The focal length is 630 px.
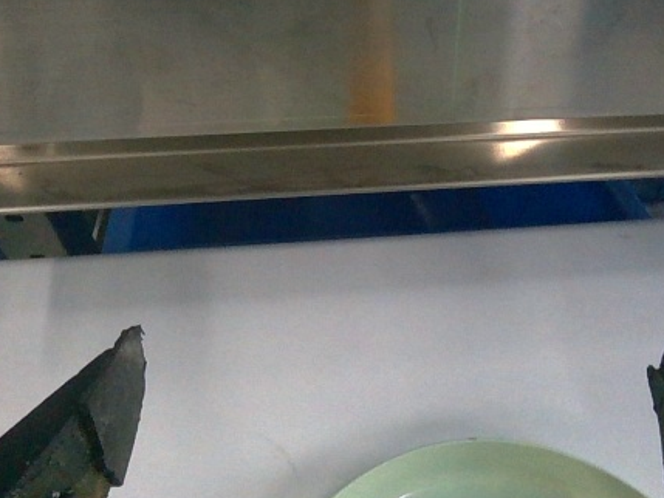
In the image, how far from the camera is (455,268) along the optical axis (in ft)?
1.047

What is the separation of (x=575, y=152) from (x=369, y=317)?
0.120 m

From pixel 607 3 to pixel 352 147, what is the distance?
102 mm

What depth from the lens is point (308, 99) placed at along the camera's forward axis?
0.207 m

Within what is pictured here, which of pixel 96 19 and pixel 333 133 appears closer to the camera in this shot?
pixel 96 19

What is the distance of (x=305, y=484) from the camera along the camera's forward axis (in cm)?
24.9

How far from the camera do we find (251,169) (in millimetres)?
238

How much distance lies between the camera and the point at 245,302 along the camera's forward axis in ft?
0.991

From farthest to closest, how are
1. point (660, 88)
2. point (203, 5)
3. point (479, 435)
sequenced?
point (479, 435), point (660, 88), point (203, 5)

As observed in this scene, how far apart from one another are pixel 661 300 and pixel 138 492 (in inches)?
10.26

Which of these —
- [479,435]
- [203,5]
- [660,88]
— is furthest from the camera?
[479,435]

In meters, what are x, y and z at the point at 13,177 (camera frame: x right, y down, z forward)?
(-0.121, -0.028, 0.236)

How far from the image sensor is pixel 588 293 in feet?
1.023

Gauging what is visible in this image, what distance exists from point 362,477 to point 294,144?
0.428 feet

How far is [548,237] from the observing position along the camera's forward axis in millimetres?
333

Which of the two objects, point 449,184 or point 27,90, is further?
point 449,184

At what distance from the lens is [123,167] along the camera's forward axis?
0.238 meters

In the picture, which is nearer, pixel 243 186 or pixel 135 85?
pixel 135 85

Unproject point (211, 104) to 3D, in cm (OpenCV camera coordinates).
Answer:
(-4.0, -4.8, 20.4)

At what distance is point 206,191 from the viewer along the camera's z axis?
0.774 ft

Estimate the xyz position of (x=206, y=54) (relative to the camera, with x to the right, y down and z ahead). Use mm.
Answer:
(-39, -61, 192)

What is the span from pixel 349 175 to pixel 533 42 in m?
0.082

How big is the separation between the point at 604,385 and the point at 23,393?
25.8cm
